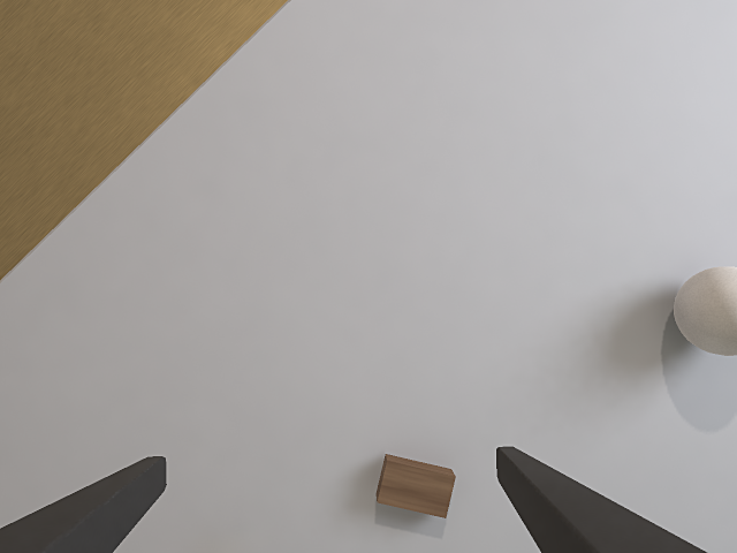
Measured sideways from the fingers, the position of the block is 3.4 centimeters right.
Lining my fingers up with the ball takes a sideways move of 16.6 centimeters right.
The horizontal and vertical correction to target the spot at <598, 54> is 13.1 centimeters right and 16.8 centimeters up.
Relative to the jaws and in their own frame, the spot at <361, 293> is 0.8 centimeters right, 4.4 centimeters up and 12.2 centimeters forward.
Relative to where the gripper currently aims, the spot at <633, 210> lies 15.0 centimeters right and 8.7 centimeters up.
